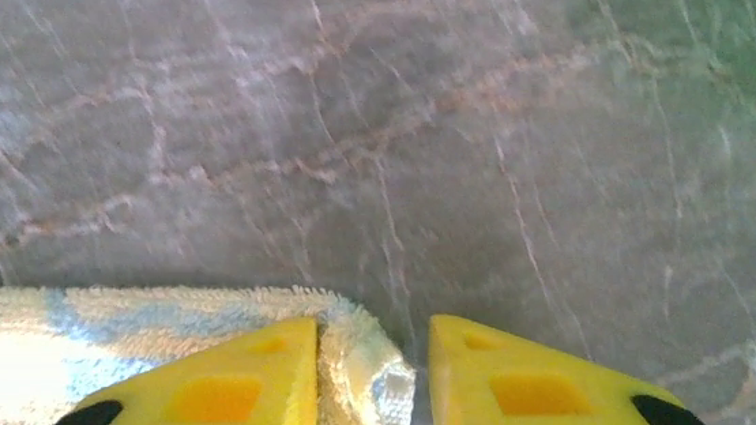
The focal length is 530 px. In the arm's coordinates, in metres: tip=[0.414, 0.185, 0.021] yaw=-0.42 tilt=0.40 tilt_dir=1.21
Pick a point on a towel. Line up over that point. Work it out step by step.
Towel: at (18, 354)
Where the gripper would land: (375, 336)
Error right in the picture ≈ -0.064 m
Error up in the picture ≈ -0.003 m
Picture right, in the arm's axes = (cos(yaw), sin(yaw)) = (cos(-0.42), sin(-0.42)) = (0.913, -0.408)
Picture up, in the arm's axes = (-sin(yaw), cos(yaw)) = (0.408, 0.913)
Move = error right · picture right + error up · picture up = -0.064 · (0.913, -0.408) + (-0.003) · (0.408, 0.913) = (-0.060, 0.023) m
Goal = tip + move = (0.414, 0.185) + (-0.060, 0.023) = (0.354, 0.208) m
Distance to move = √((-0.060)² + 0.023²) = 0.064 m
Already lined up (within 0.02 m)? 0.064 ≥ 0.02, so no
